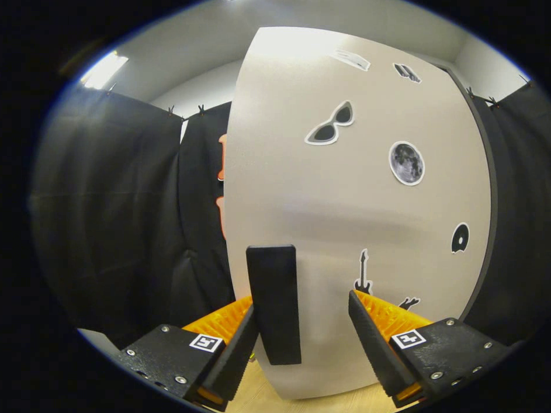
What's the as-the-crow-flies distance from pixel (178, 248) to pixel (200, 285)? I need it in centimeters. 28.5
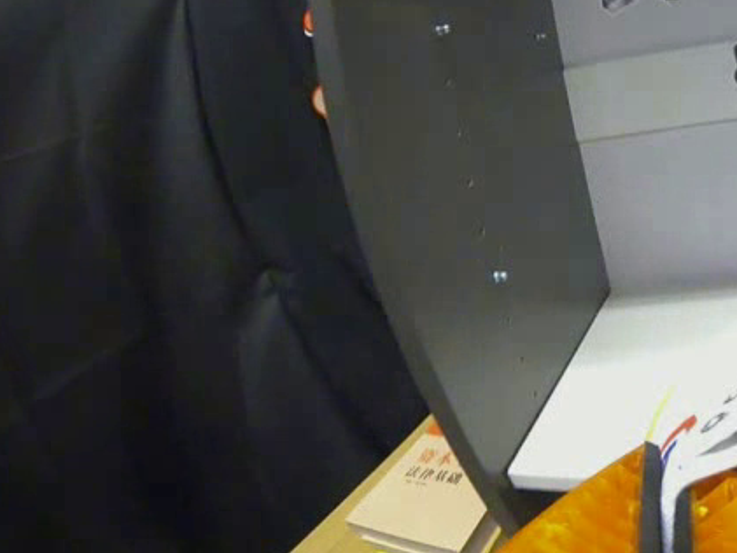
What's the as-the-crow-flies distance from pixel (329, 191) to the book located at (426, 496)? I need it in centimeters. 57.7
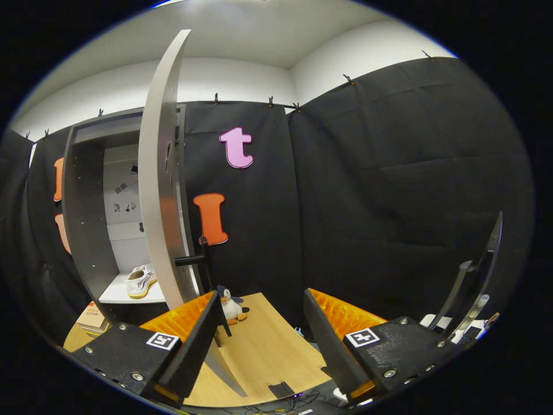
What's the as-the-crow-flies distance from the wooden counter located at (264, 351) to pixel (257, 91)? I need it in centimeters. 176.4
